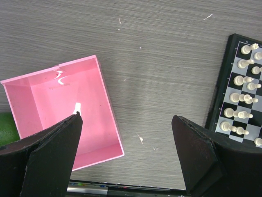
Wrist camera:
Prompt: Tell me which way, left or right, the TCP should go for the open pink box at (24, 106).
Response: left

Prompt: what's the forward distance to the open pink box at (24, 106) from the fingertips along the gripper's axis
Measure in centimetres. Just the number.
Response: 8.6

